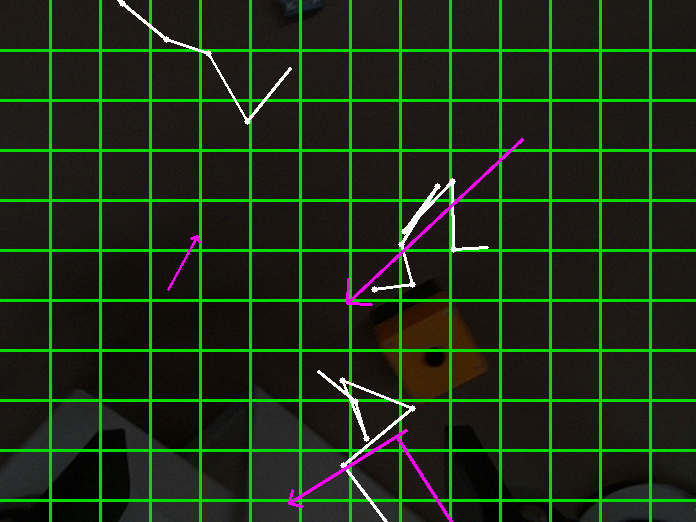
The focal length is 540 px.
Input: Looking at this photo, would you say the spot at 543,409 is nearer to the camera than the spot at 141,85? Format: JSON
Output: {"estimate": false}
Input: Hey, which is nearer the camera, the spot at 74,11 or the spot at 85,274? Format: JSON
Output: {"estimate": "spot at 74,11"}
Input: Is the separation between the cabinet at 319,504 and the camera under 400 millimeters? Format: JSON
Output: {"estimate": false}
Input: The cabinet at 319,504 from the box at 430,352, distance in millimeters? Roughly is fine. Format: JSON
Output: {"estimate_mm": 165}
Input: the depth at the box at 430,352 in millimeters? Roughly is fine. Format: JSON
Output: {"estimate_mm": 503}
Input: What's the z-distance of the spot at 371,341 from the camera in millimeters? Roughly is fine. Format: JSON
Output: {"estimate_mm": 551}
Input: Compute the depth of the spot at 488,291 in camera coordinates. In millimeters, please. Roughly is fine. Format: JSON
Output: {"estimate_mm": 544}
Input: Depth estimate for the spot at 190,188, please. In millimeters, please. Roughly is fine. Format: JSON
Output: {"estimate_mm": 480}
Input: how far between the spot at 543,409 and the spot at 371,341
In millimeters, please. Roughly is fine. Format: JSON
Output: {"estimate_mm": 212}
